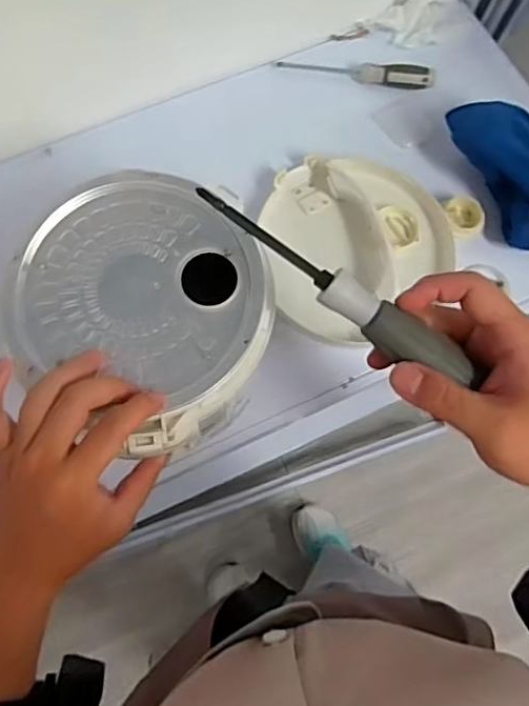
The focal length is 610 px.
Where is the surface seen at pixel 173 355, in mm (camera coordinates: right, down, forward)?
(-65, 0, 425)

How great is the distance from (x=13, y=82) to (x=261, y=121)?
1.126 feet

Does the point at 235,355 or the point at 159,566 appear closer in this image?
the point at 235,355

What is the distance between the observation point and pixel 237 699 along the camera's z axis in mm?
349

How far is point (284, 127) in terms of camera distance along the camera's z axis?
76.2 centimetres

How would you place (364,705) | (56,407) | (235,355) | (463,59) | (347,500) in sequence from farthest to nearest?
(347,500)
(463,59)
(235,355)
(56,407)
(364,705)

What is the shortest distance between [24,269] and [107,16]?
497mm

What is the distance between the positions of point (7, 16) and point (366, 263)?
1.819ft

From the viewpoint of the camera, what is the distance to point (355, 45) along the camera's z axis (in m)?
0.742

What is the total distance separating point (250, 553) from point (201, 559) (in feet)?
0.380

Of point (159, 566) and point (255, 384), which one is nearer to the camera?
point (255, 384)

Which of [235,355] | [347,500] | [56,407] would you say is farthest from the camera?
[347,500]

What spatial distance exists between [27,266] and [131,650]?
1187mm

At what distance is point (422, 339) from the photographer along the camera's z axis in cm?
35.9

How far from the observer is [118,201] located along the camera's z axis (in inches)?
17.67

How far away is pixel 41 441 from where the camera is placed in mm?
372

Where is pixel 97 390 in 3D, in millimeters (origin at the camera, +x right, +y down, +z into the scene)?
(-107, 23, 383)

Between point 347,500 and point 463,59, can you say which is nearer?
point 463,59

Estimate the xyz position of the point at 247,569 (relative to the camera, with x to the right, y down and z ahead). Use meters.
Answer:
(-0.043, 0.488, 1.466)

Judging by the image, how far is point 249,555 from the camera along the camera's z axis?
58.44 inches

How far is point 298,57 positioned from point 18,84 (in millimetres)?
381

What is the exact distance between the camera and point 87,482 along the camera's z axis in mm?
372

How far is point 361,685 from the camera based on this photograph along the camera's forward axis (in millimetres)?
343
